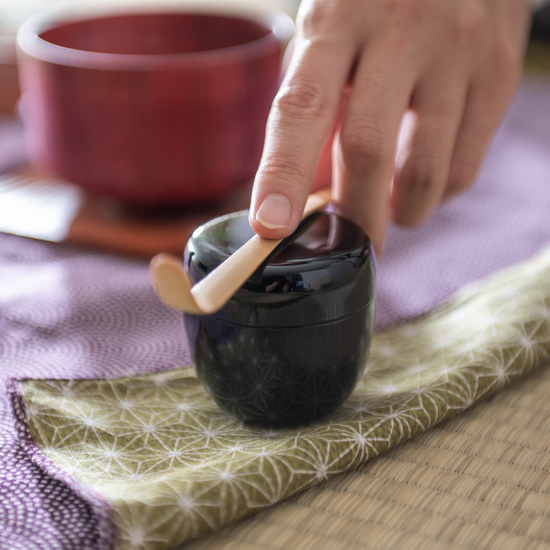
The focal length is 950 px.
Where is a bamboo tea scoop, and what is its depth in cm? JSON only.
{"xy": [222, 275], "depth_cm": 30.6}
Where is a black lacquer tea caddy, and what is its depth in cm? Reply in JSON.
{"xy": [286, 321], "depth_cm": 33.2}
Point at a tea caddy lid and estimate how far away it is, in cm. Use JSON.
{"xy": [291, 271], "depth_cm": 33.0}
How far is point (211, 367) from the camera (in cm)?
35.1
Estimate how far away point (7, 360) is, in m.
0.406
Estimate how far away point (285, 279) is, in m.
0.329
